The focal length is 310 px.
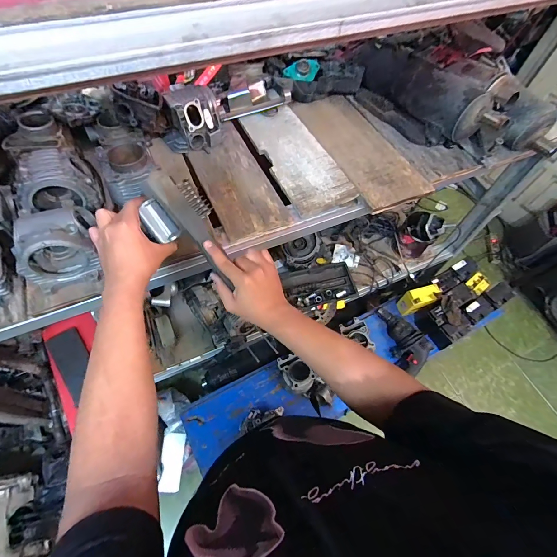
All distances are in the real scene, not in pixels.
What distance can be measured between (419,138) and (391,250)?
57.3cm

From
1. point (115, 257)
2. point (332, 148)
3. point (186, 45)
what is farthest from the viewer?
point (332, 148)

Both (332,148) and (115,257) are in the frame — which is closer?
(115,257)

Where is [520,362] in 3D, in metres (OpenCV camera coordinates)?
(1.195, 0.417, 1.537)

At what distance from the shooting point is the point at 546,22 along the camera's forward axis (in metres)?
1.50

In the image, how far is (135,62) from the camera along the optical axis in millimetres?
274

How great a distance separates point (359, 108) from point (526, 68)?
1460mm

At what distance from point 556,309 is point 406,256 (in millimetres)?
980

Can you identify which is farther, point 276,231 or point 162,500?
point 162,500

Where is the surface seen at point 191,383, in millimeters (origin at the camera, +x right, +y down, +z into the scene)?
(-392, 476, 1407)

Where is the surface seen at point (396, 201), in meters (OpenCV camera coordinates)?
(0.262, -0.170, 0.691)

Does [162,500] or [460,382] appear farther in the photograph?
[460,382]

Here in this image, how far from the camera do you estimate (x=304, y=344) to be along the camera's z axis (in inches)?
18.51

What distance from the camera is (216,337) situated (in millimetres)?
1037

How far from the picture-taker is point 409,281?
4.223ft

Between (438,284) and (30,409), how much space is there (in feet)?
4.52

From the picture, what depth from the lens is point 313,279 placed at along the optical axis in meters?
1.19

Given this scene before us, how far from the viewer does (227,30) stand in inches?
11.37

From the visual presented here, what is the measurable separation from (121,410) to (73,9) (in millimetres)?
388

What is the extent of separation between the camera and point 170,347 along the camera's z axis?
1.06 metres

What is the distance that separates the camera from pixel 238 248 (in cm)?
63.1

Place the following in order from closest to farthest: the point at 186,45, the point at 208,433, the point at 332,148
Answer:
the point at 186,45 → the point at 332,148 → the point at 208,433

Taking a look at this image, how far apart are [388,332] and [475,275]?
1.320ft
